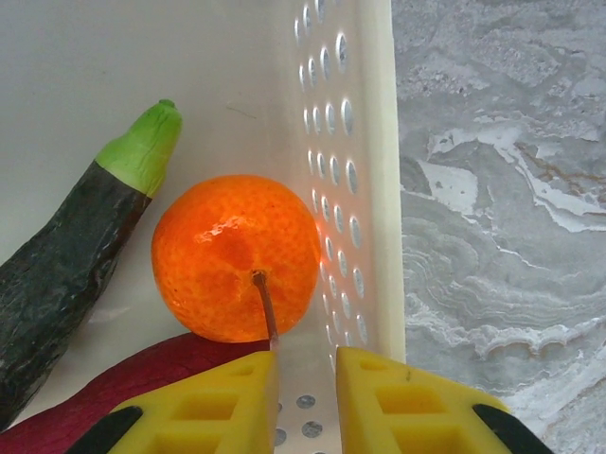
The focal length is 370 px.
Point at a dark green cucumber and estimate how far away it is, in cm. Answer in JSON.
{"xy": [66, 256], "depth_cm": 11.9}
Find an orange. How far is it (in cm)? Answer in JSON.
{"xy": [232, 256], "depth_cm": 11.8}
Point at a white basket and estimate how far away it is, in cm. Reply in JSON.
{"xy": [374, 142], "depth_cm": 7.9}
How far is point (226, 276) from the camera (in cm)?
11.9
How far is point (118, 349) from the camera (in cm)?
16.7
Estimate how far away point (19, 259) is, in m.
0.120
